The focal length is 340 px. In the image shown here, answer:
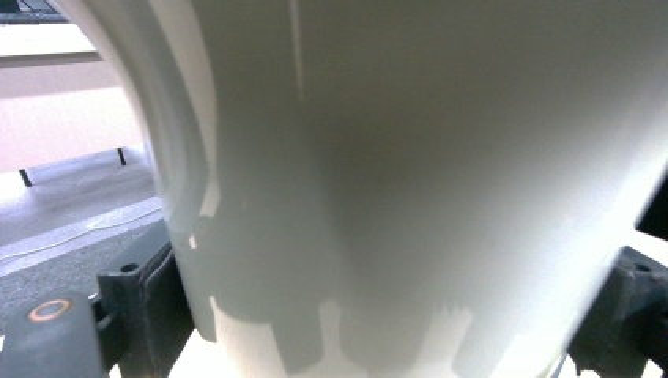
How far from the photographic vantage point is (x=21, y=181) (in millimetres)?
1706

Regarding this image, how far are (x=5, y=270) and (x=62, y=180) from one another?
25.92 inches

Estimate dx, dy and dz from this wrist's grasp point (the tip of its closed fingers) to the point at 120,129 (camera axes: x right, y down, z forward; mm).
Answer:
(-853, -242, 1228)

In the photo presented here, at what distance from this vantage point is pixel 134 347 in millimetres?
65

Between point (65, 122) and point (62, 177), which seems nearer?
point (65, 122)

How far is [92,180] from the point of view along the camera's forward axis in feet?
5.770

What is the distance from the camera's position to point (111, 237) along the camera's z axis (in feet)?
4.532

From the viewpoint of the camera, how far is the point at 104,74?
121.6 centimetres

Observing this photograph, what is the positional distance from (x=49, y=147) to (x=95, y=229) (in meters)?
0.379

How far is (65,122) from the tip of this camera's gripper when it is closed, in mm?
1487

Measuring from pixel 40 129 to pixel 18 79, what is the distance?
17.1 centimetres

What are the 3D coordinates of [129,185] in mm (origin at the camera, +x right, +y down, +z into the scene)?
(-1044, -22, 1739)

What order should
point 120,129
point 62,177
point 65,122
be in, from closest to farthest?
point 65,122 < point 120,129 < point 62,177

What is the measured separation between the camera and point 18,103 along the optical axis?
1111mm

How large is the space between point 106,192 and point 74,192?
14.5 centimetres

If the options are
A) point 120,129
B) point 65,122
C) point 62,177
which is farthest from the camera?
point 62,177

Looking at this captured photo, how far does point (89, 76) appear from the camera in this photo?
1.191 meters

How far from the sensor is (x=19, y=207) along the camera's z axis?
1.528 m

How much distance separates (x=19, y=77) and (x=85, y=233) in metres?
0.622

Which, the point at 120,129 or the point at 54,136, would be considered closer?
the point at 54,136

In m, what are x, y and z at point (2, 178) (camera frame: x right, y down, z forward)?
(-1.671, -0.053, 1.711)

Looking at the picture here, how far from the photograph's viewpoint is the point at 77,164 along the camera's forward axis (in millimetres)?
1894

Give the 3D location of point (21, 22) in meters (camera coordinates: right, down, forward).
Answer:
(-1.066, -0.568, 1.162)

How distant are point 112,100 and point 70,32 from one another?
25.6 cm
